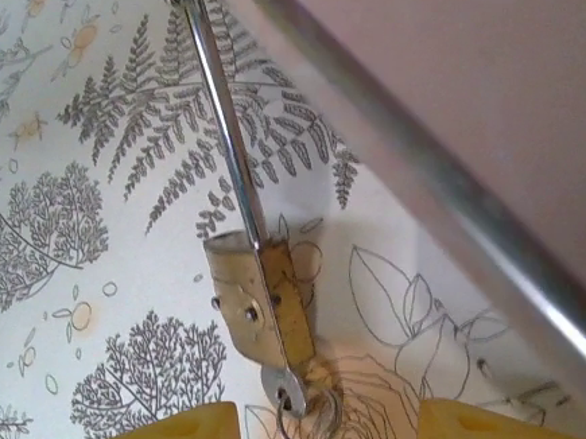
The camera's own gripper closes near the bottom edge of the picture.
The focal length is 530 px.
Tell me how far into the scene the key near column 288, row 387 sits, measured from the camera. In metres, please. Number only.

0.115

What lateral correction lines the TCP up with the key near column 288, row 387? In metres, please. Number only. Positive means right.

-0.009

